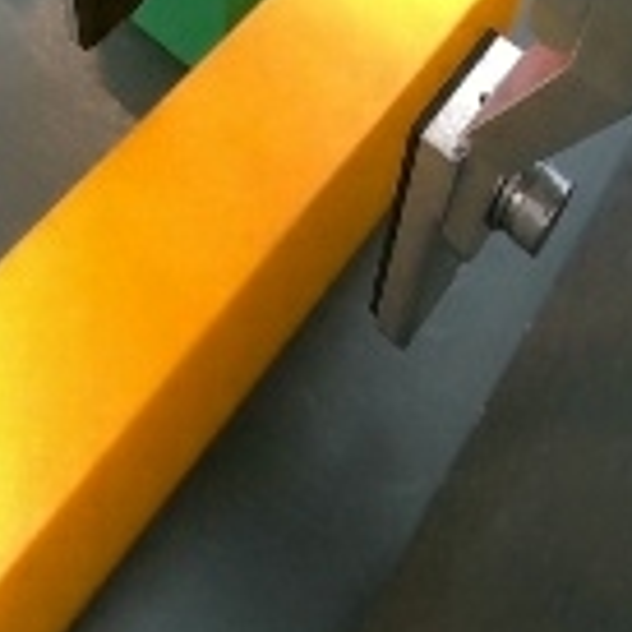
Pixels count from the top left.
Judging from the image, how far is the point at 491,602 from the point at 205,214? Give it in centimetres. Round it.
7 cm
the depth at the point at 468,445? Give it in centimetres. Round it.
16 cm
The point at 569,537 or the point at 357,597, which one's closer?
the point at 569,537
Which is farther from the spot the photo was taken from, the point at 205,214 or the point at 560,625?
the point at 205,214
How far away does the point at 491,602 sit from the point where this was shot? Give it in centimetres. Round it.
13 cm
Find the depth of the point at 53,260. Give it in centimetres. Round it.
13 cm
